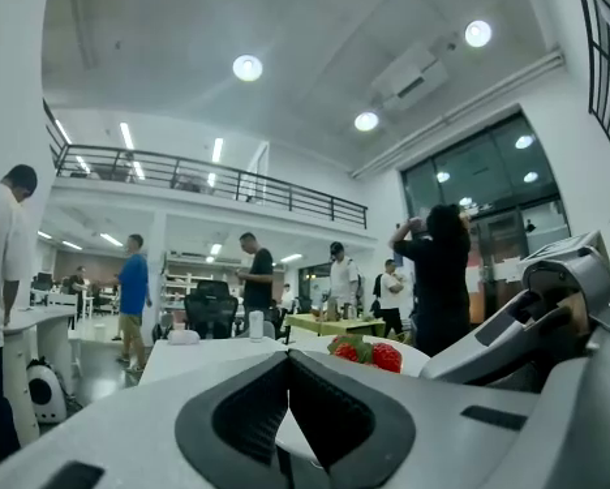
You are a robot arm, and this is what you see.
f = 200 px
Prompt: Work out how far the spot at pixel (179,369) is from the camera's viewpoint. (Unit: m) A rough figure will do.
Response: 0.56 m.

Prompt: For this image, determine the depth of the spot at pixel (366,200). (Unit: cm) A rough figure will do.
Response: 640 cm.

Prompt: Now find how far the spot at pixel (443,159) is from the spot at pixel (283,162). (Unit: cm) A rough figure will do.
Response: 433 cm.

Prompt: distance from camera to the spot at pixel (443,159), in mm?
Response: 4604 mm.

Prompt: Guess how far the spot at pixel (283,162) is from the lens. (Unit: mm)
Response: 5166 mm.

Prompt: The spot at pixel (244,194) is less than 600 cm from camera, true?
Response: Yes.

